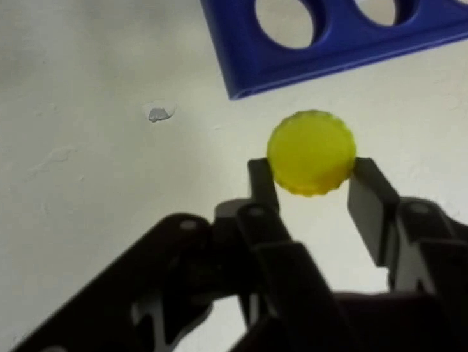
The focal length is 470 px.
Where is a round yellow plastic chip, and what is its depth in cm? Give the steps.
Pixel: (310, 149)
Edges: (270, 167), (353, 138)
Size in pixels = sqrt((353 - 270)^2 + (167 - 138)^2) = 88 px
Actual size ≈ 3.0 cm
Distance from the camera = focal length * actual size / size in pixels = 470 * 3.0 / 88 = 16.0 cm
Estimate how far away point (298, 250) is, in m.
0.10
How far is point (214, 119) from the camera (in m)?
0.31
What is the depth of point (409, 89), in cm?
35.4
